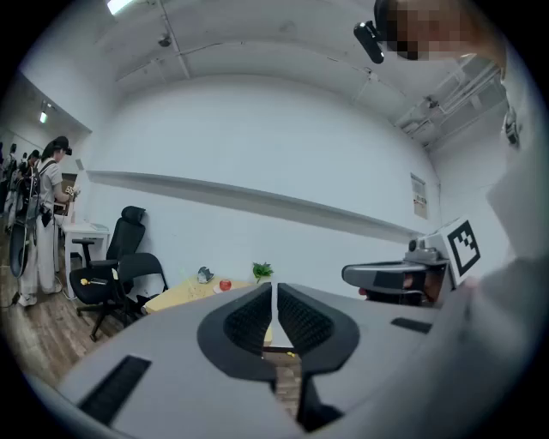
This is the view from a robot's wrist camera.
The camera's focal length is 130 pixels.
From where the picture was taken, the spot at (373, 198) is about 104.1 cm away.
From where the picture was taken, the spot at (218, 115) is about 103.2 cm away.
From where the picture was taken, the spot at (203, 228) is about 105.6 cm away.
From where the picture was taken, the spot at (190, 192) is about 108.2 cm away.
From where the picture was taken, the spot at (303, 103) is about 106.1 cm away.
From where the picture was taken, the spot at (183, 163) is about 94.9 cm away.
